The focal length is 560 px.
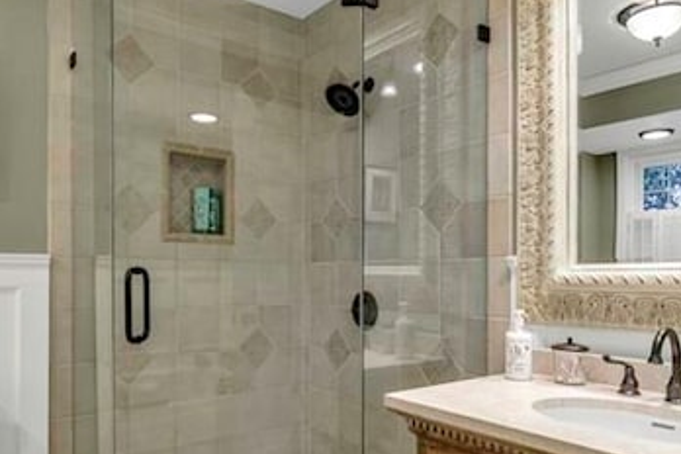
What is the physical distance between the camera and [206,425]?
2.39 meters

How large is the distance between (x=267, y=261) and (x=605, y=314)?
1.45 m

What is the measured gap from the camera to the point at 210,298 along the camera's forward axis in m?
2.42

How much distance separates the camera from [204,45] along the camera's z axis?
8.23 feet

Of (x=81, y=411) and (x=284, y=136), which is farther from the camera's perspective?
(x=284, y=136)

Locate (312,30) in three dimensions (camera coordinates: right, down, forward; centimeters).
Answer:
(-14, -87, 261)

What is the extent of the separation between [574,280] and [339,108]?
1308 mm

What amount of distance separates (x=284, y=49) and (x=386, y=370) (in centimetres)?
152

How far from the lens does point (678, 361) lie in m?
1.34

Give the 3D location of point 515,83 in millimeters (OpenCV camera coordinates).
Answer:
(558, -452, 1890)

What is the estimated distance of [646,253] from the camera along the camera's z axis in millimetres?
1542

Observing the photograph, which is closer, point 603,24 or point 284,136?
point 603,24

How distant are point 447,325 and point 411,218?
0.45m

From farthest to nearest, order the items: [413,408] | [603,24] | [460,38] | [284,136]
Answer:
1. [284,136]
2. [460,38]
3. [603,24]
4. [413,408]

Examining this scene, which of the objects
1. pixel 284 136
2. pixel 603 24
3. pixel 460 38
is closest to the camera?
pixel 603 24

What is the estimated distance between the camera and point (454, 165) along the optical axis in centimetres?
211

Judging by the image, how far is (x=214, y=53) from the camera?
253 cm

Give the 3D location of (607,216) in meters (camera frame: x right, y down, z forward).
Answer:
(0.75, -0.02, 1.64)

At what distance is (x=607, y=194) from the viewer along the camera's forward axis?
1.65 m

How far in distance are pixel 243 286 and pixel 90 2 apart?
1.32 meters

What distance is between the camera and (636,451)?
96 centimetres

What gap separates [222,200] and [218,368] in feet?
2.47

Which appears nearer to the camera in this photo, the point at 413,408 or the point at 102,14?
the point at 413,408
